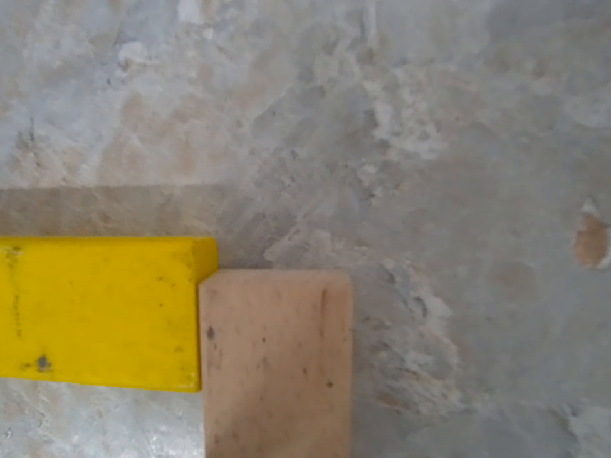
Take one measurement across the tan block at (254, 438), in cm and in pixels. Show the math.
True size ≈ 2.9 cm
Endpoints: (204, 438), (349, 438)
Size in the image = 349 − 204 = 145 px
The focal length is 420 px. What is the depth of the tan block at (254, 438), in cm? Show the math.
Depth = focal length × true size / size in the image = 420 × 2.9 / 145 = 8.4 cm
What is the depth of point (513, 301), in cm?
9.0
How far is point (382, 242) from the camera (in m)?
0.09
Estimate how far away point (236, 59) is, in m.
0.09
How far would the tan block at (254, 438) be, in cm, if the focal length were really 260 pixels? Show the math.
Depth = focal length × true size / size in the image = 260 × 2.9 / 145 = 5.2 cm
